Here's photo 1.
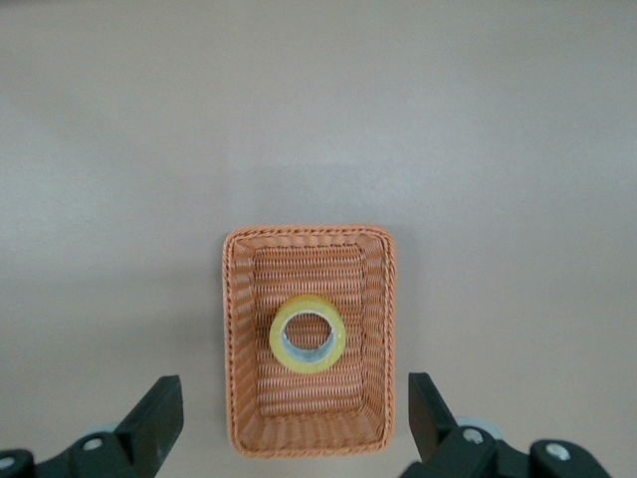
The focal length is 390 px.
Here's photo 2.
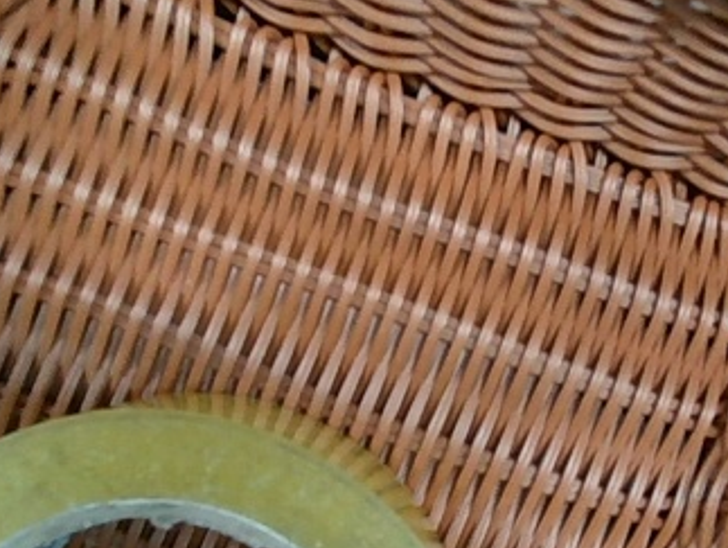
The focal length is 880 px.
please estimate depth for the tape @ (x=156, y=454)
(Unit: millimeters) I'd say 143 mm.
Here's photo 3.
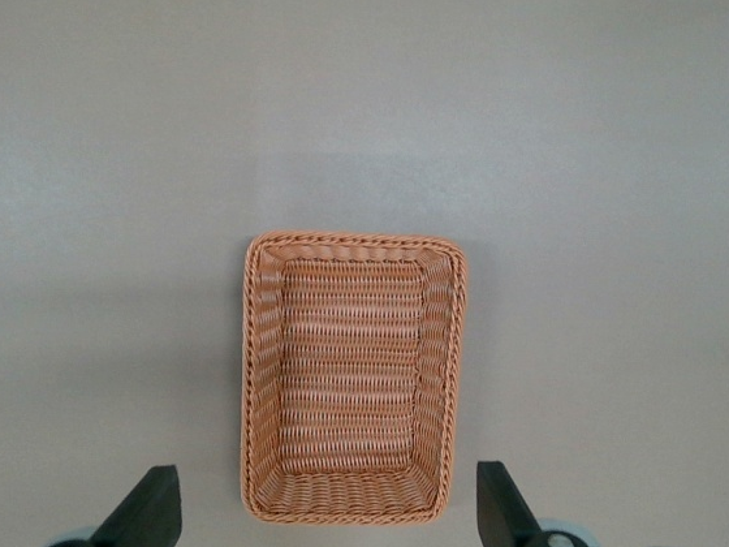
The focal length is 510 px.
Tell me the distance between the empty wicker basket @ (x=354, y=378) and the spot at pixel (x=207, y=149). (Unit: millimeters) Straight line: 325 mm.
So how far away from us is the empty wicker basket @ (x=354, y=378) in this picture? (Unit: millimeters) Depth: 625 mm.
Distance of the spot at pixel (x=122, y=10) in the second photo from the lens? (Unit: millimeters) Somewhere near 197 mm.
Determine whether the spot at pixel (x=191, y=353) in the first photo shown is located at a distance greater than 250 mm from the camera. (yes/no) yes
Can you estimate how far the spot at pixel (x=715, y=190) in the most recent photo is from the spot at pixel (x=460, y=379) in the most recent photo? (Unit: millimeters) approx 392 mm
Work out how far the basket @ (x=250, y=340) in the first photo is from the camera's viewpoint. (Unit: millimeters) It's 597 mm away.
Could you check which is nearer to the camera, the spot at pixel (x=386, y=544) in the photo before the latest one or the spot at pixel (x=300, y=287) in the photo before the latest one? The spot at pixel (x=386, y=544) in the photo before the latest one sits closer.
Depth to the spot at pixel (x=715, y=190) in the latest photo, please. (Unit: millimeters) The spot at pixel (x=715, y=190) in the latest photo sits about 621 mm away.
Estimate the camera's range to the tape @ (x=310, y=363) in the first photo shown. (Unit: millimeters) Close to 575 mm.
